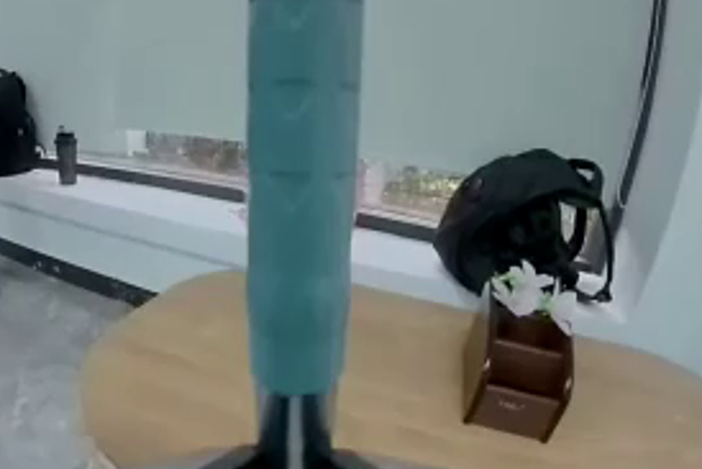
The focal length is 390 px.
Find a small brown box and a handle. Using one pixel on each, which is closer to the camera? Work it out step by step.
Small brown box: pixel (521, 360), depth ≈ 39.4 cm
Handle: pixel (308, 32), depth ≈ 7.6 cm
Depths: 7.6 < 39.4
Answer: handle
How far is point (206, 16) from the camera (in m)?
1.10
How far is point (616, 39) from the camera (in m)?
0.76
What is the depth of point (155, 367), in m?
0.44
